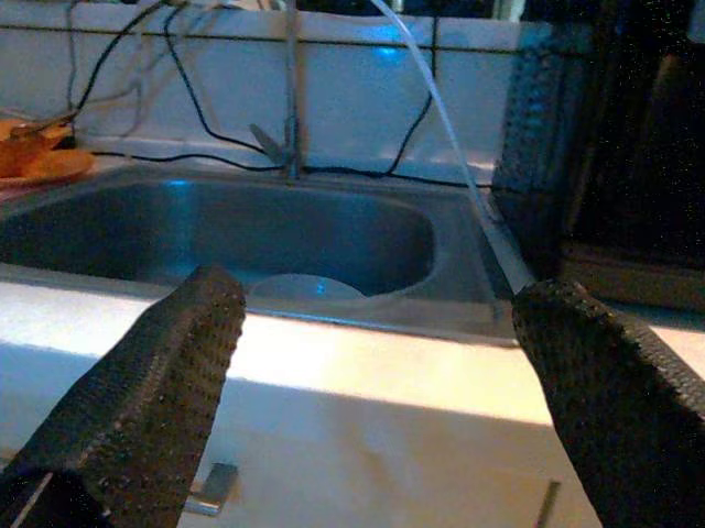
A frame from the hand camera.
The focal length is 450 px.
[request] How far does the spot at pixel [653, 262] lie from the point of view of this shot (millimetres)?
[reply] Roughly 301 millimetres
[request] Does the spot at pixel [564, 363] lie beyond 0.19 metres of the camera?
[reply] No
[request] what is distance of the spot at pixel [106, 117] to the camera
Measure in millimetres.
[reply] Roughly 743 millimetres
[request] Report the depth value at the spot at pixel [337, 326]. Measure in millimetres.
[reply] Roughly 287 millimetres
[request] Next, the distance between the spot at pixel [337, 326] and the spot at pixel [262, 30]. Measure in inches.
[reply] Roughly 20.4 inches
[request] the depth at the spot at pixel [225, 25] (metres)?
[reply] Roughly 0.635 metres
